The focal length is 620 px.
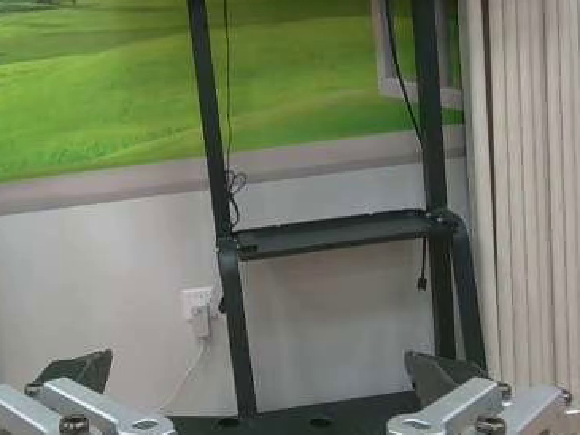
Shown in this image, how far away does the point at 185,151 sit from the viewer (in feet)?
5.148

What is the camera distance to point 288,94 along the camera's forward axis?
1.574 metres

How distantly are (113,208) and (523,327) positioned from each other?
1068 millimetres

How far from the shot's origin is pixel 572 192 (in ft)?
5.078

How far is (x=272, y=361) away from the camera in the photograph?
1.697 m

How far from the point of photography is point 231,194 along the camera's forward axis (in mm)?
1484

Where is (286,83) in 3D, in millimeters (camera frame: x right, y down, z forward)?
(-11, -336, 1569)

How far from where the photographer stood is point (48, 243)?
156.9 centimetres

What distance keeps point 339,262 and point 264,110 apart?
44.5 cm

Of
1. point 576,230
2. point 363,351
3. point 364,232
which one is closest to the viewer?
point 364,232

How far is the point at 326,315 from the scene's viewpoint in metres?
1.692

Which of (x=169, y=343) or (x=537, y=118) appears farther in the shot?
(x=169, y=343)

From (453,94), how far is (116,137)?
33.79 inches

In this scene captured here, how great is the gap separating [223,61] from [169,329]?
2.348ft

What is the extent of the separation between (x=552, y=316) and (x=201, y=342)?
89.3cm

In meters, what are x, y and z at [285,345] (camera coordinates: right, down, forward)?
(-0.016, 0.347, 1.694)

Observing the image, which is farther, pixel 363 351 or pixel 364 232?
pixel 363 351

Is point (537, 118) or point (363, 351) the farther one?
point (363, 351)

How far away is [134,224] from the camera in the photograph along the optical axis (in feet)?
5.208

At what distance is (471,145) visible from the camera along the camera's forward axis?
1.547 metres

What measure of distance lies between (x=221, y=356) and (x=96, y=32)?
35.33 inches

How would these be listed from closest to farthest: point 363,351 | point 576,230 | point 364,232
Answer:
point 364,232
point 576,230
point 363,351

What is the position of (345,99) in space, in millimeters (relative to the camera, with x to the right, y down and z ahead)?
(137, -299, 1594)
